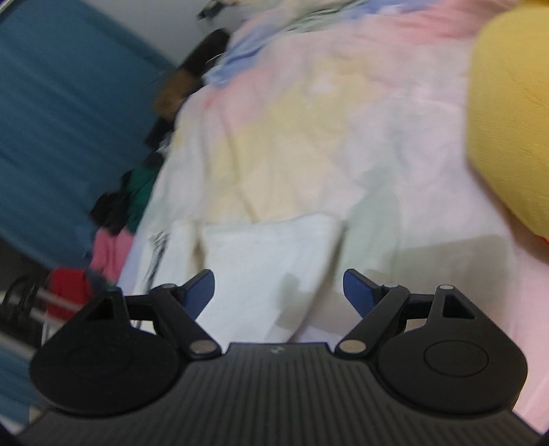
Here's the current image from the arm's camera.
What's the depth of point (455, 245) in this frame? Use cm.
About 15.5 cm.
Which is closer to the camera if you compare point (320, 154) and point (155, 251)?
Point (320, 154).
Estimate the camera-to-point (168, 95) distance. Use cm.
About 131.1 cm.
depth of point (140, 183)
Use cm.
About 115.4 cm.
